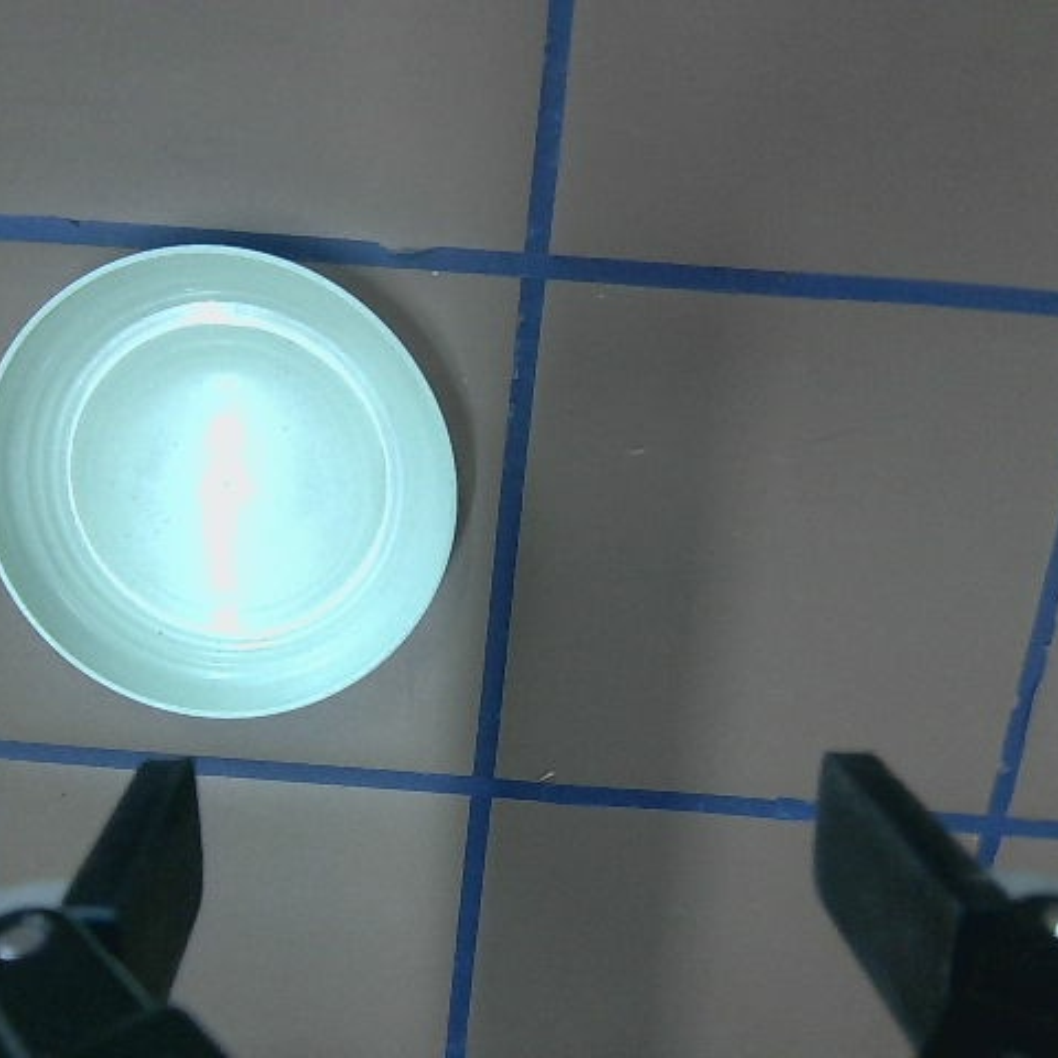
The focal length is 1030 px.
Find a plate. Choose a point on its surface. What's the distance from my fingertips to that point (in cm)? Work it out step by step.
Where the fingertips would meet: at (506, 776), depth ≈ 15.9 cm
Plate: at (217, 452), depth ≈ 43.0 cm
Forward = object depth - fingertip depth = 43.0 - 15.9 = 27.1 cm
Right of the fingertips ≈ -10.1 cm
Down from the fingertips ≈ -6.9 cm
Straight-line distance = √(forward² + right² + down²) = √(27.1² + (-10.1)² + (-6.9)²) = 29.7 cm
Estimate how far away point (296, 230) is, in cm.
41.2
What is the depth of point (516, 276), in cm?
41.4
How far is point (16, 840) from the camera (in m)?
0.489
